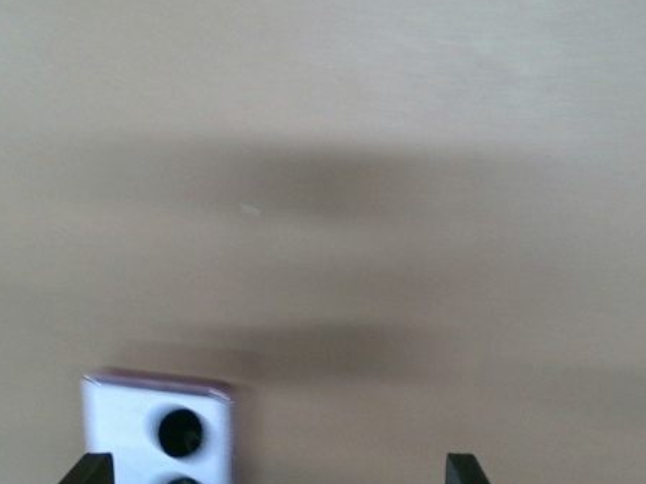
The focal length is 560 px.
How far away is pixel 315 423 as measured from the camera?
28.6 centimetres

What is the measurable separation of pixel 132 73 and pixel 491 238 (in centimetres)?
17.9

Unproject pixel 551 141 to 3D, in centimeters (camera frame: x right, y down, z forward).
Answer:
(9.7, -4.3, 24.0)

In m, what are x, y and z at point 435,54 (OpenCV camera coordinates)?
(0.047, -0.079, 0.238)

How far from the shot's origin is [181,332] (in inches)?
11.16

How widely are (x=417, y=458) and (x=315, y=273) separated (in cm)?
10.9

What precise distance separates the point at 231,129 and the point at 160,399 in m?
0.14

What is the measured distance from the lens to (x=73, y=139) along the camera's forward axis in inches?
10.49

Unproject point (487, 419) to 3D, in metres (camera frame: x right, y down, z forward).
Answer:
(0.080, 0.087, 0.272)

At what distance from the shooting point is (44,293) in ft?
0.94

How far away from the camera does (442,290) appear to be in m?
0.26

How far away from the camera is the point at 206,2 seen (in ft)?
0.80

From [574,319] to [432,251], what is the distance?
7.2 centimetres

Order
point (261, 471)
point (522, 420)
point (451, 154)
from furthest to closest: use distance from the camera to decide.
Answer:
1. point (261, 471)
2. point (522, 420)
3. point (451, 154)

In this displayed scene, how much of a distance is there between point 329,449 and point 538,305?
12.7cm

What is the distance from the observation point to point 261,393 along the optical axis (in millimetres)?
286

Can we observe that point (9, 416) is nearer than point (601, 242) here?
No

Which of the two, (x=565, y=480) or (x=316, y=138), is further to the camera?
(x=565, y=480)

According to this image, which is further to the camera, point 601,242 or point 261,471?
point 261,471

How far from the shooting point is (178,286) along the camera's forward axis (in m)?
0.28

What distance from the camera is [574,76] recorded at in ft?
0.77

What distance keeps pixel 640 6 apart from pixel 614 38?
0.01 meters

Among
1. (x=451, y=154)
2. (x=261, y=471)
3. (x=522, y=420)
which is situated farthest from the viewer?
(x=261, y=471)
